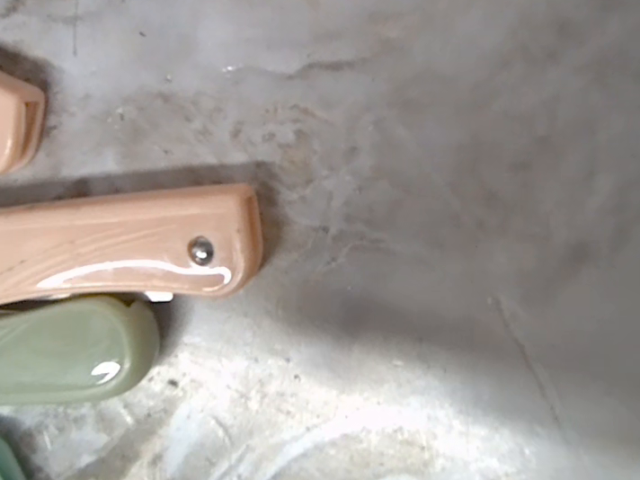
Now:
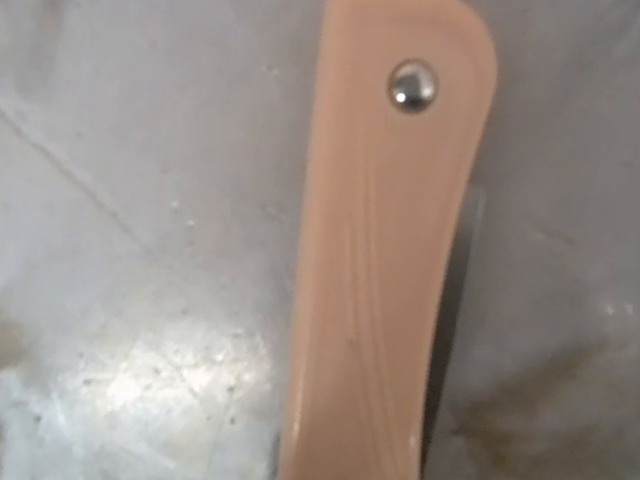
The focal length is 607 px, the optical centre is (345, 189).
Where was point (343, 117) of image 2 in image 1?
out of view
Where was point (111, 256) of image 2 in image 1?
[535, 433]
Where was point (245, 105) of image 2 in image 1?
out of view
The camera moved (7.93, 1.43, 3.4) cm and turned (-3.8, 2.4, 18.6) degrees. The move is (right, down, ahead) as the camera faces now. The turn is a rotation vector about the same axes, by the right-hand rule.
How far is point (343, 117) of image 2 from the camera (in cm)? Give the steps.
In image 1: out of view, so can't triangulate
Estimated depth ≈ 7.2 cm
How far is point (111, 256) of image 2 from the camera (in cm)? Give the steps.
In image 1: (535, 433)
Lens distortion: small, but non-square pixels can throw off triangulation
Estimated depth ≈ 9.1 cm
